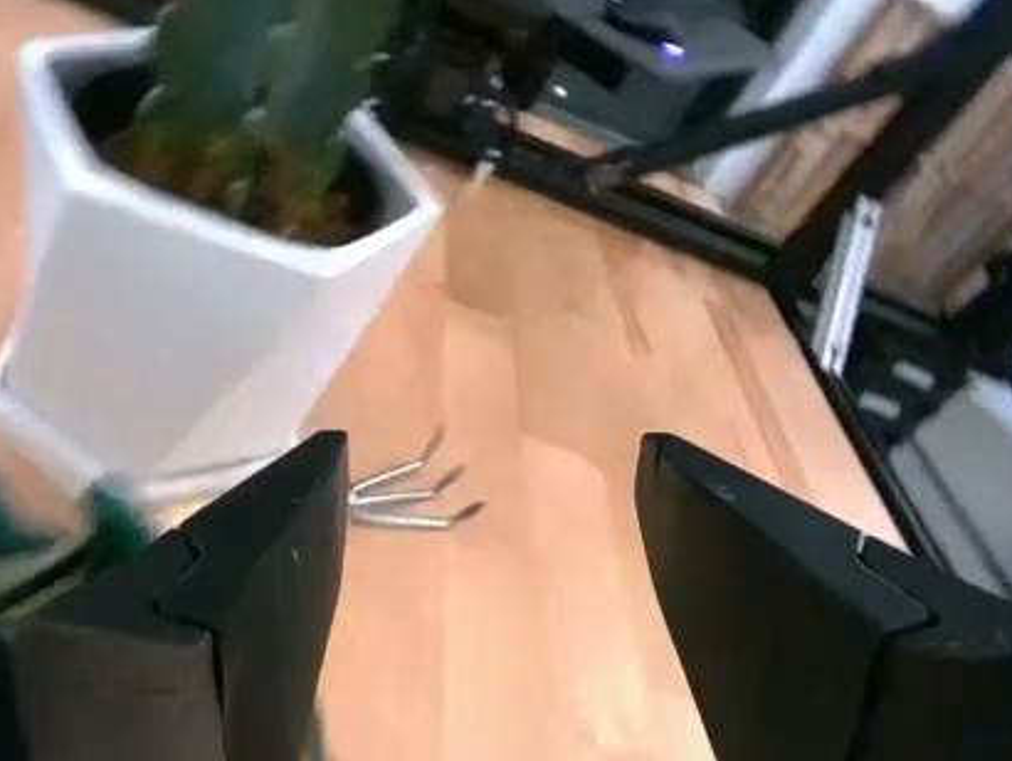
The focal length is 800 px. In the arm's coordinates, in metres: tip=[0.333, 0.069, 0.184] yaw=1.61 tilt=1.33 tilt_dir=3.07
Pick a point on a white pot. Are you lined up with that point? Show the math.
White pot: at (193, 319)
Going straight down, the gripper lands: below the image
Offset right in the image ≈ -0.047 m
Offset up in the image ≈ 0.121 m
Image right, in the arm's axes = (cos(yaw), sin(yaw)) = (cos(1.61), sin(1.61)) = (-0.039, 0.999)
Image up, in the arm's axes = (-sin(yaw), cos(yaw)) = (-0.999, -0.039)
Move = offset right × image right + offset up × image up = -0.047 × (-0.039, 0.999) + 0.121 × (-0.999, -0.039) = (-0.119, -0.052) m
New position = tip + move = (0.333, 0.069) + (-0.119, -0.052) = (0.214, 0.017) m
Distance to move = √((-0.119)² + (-0.052)²) = 0.130 m
Lined up (within 0.02 m)? 0.130 ≥ 0.02, so no
